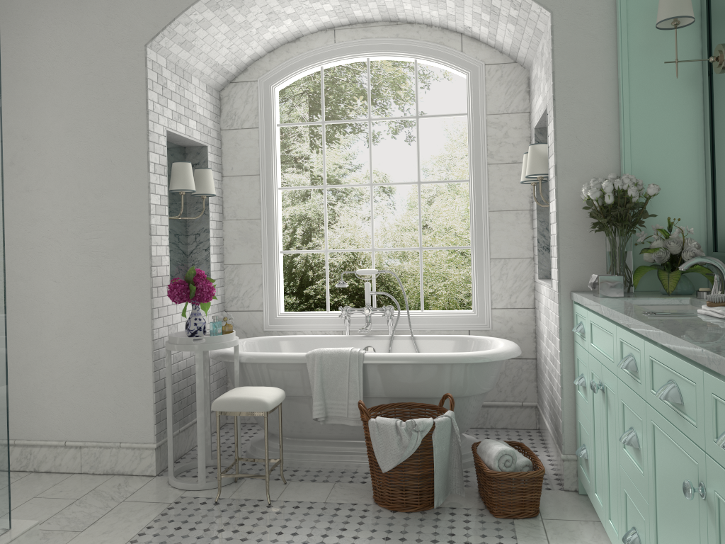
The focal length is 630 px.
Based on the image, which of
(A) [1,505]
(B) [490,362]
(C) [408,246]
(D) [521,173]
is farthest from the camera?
(C) [408,246]

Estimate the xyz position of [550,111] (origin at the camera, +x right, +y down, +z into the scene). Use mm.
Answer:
(1110, -791, 3704)

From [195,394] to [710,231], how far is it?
3.51m

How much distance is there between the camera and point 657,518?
207 centimetres

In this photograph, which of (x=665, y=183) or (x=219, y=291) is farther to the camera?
(x=219, y=291)

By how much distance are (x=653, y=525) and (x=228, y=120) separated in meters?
4.22

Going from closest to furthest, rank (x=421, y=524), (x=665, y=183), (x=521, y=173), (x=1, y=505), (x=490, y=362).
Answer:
(x=1, y=505) → (x=421, y=524) → (x=665, y=183) → (x=490, y=362) → (x=521, y=173)

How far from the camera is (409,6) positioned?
15.1 ft

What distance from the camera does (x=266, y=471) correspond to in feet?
11.5

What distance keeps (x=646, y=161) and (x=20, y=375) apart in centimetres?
411

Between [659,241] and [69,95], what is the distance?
3.68m

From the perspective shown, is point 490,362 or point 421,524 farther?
point 490,362

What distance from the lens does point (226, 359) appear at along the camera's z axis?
407 cm

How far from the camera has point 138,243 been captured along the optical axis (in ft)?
13.2

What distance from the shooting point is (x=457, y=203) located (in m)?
9.93

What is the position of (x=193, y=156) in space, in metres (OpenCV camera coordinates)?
(-1.33, -0.70, 4.94)

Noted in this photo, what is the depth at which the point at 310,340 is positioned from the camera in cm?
478

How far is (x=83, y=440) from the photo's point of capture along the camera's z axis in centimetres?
407

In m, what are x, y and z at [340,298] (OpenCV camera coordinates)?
(-0.35, 0.86, 10.23)

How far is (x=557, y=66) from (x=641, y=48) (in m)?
0.45

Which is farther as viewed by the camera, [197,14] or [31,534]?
[197,14]

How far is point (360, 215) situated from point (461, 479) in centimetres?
697

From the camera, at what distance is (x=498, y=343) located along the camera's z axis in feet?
14.2
